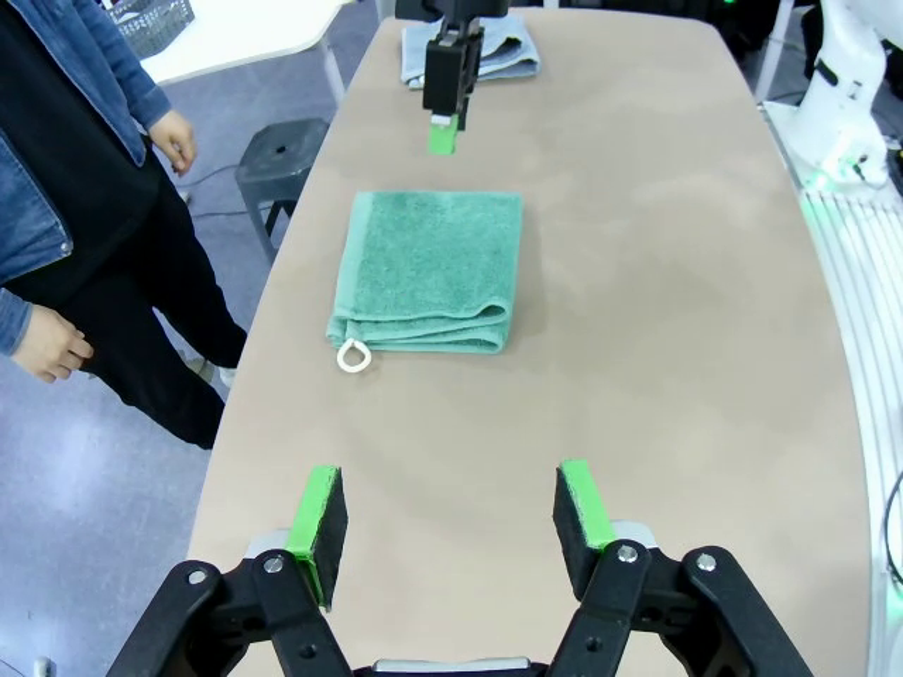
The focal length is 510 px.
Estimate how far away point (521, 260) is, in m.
0.492
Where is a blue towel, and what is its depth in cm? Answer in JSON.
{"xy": [517, 57], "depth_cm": 62.3}
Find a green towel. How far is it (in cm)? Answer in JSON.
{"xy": [429, 272], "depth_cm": 49.4}
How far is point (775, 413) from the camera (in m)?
0.384
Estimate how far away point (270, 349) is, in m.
0.479
